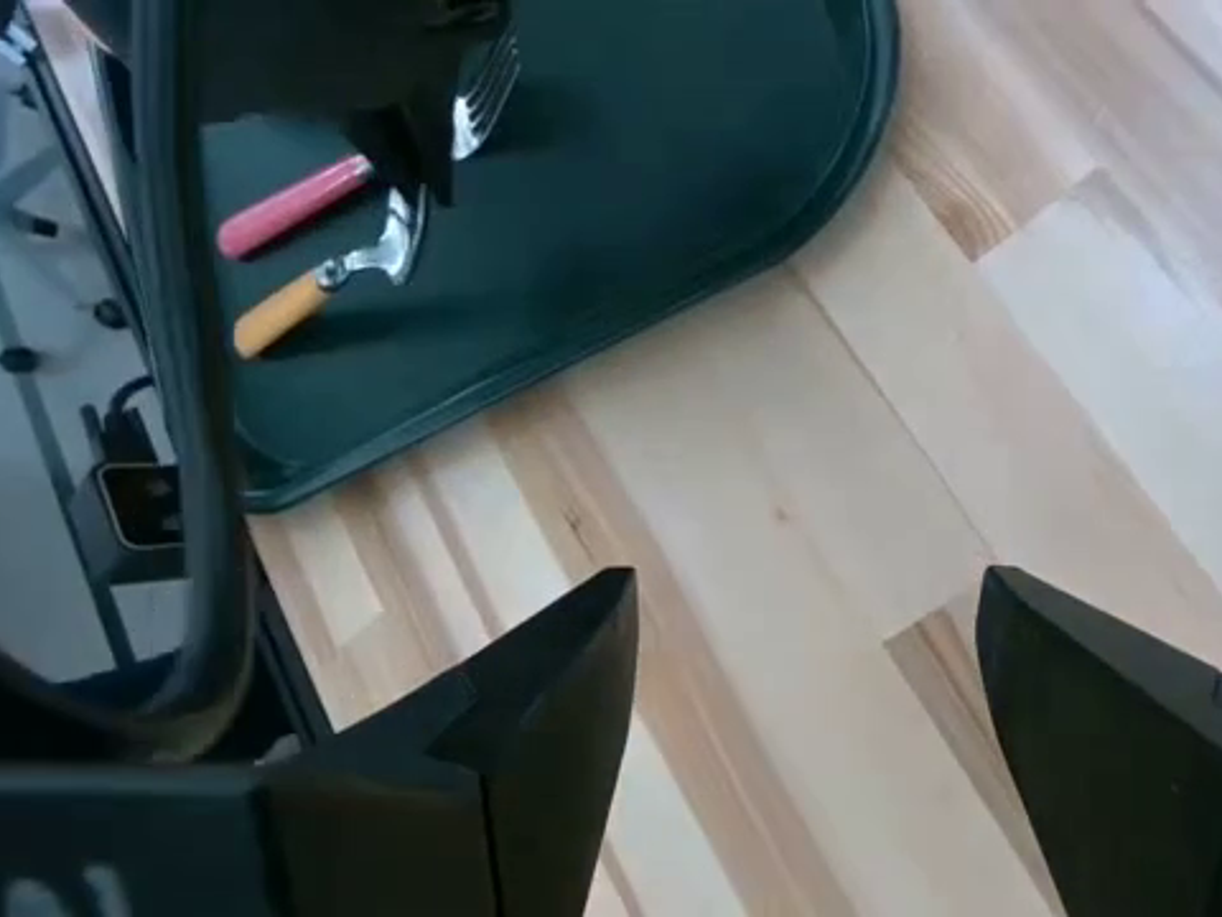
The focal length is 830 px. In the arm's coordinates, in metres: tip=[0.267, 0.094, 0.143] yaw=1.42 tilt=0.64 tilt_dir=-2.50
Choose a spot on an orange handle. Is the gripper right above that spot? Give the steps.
Orange handle: pixel (296, 301)
Going straight down, the gripper lands at: (1014, 564)
Gap right in the image ≈ -0.280 m
Gap up in the image ≈ 0.106 m
Image right, in the arm's axes = (cos(yaw), sin(yaw)) = (cos(1.42), sin(1.42)) = (0.150, 0.989)
Image up, in the arm's axes = (-sin(yaw), cos(yaw)) = (-0.989, 0.150)
Move = gap right × image right + gap up × image up = -0.280 × (0.150, 0.989) + 0.106 × (-0.989, 0.150) = (-0.147, -0.261) m
Target = tip + move = (0.267, 0.094) + (-0.147, -0.261) = (0.120, -0.167) m
Distance to move = √((-0.147)² + (-0.261)²) = 0.300 m
Lined up (within 0.02 m)? 0.300 ≥ 0.02, so no
